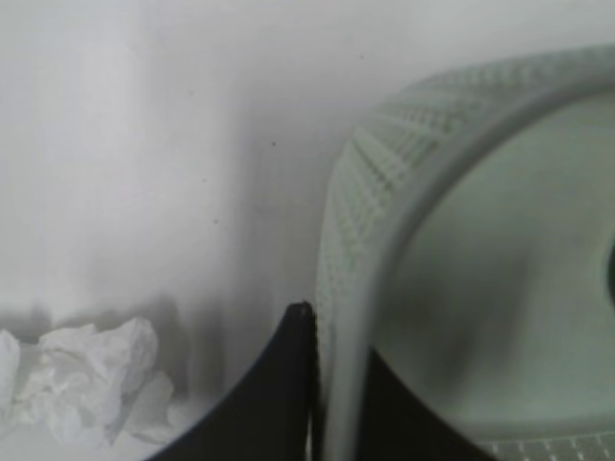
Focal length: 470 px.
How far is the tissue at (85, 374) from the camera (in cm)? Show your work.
Actual span ≈ 3.3 cm
Endpoints: (84, 326), (87, 442)
Span in the image = sqrt((87 - 84)^2 + (442 - 326)^2) = 116 px
Depth = focal length * actual span / span in the image = 470 * 3.3 / 116 = 13.4 cm
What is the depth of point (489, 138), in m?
0.148
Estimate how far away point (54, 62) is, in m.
0.134
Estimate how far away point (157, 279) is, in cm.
15.5
